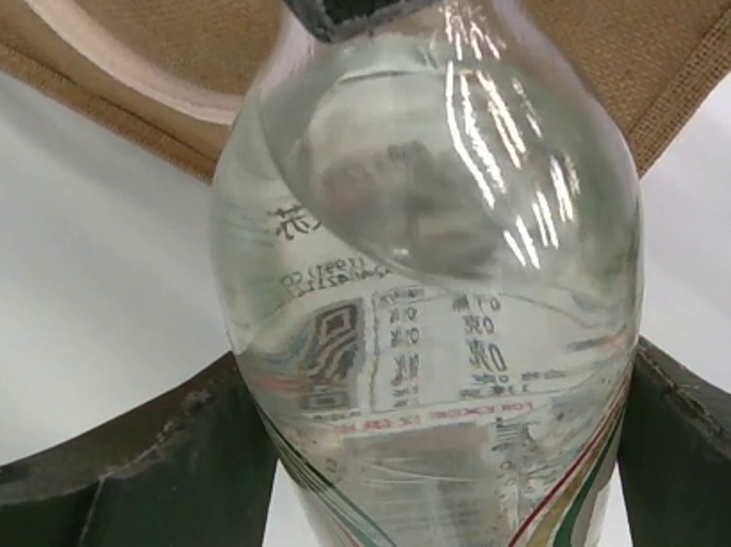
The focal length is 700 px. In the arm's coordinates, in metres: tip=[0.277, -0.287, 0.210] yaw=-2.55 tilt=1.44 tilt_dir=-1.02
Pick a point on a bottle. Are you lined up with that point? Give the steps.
Bottle: pixel (425, 236)
Where the gripper would land if lowered vertically: (448, 346)
Offset right in the picture: about -0.020 m
Offset up in the picture: about -0.018 m (measured parallel to the ground, though from here the point appears above the landing spot)
Picture right, in the arm's axes = (cos(yaw), sin(yaw)) = (cos(-2.55), sin(-2.55)) = (-0.830, -0.558)
Picture up, in the arm's axes = (-sin(yaw), cos(yaw)) = (0.558, -0.830)
Move = offset right * picture right + offset up * picture up = -0.020 * (-0.830, -0.558) + (-0.018) * (0.558, -0.830) = (0.007, 0.026) m
Goal = tip + move = (0.277, -0.287) + (0.007, 0.026) = (0.284, -0.261) m
Length of the move = sqrt(0.007^2 + 0.026^2) = 0.027 m
Lined up (within 0.02 m)? 0.027 >= 0.02, so no
